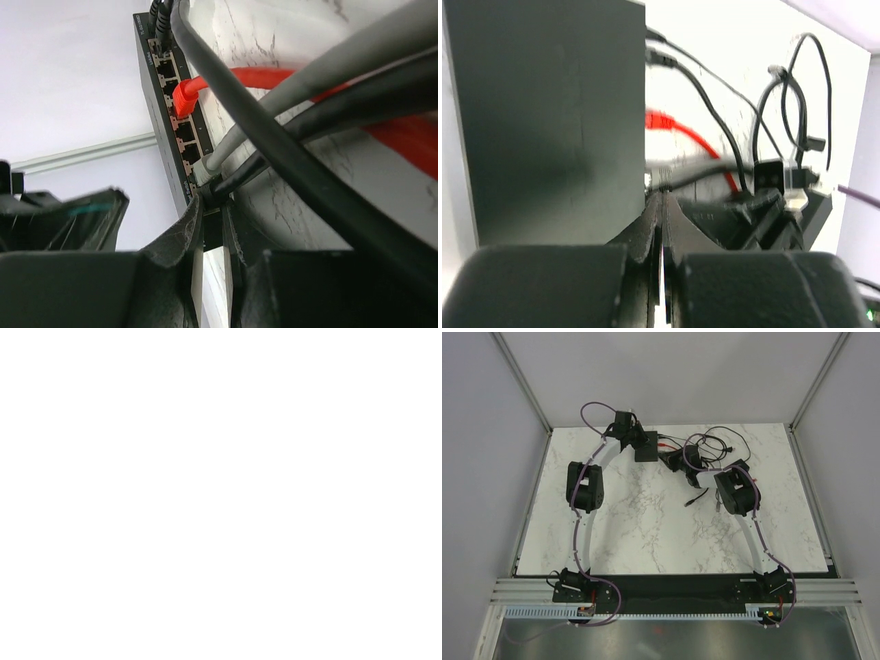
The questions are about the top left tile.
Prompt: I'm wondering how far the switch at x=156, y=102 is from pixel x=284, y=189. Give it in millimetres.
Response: 126 millimetres

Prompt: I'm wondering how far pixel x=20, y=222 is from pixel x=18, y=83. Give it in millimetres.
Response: 223 millimetres

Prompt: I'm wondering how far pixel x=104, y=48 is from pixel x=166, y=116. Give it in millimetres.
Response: 202 millimetres

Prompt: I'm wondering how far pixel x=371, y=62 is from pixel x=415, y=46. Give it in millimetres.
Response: 6 millimetres

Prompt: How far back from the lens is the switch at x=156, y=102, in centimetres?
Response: 18.8 centimetres

